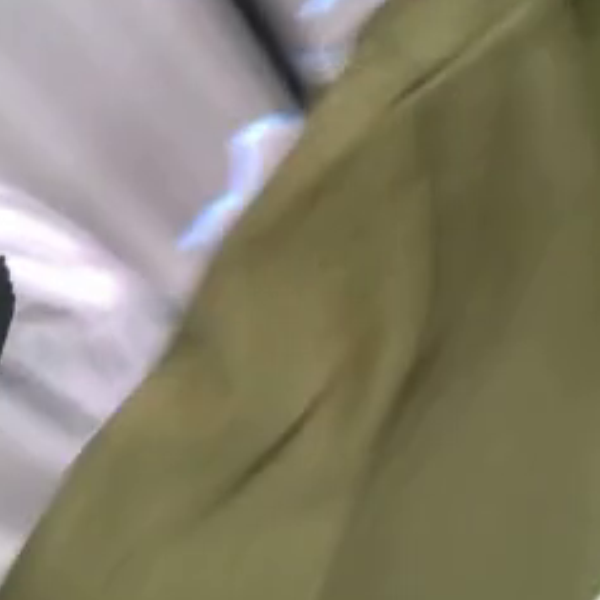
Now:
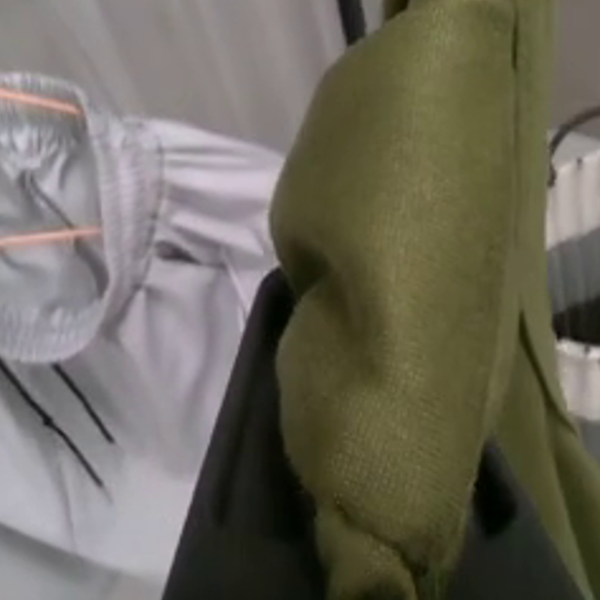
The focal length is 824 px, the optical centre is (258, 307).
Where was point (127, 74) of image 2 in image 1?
[9, 67]
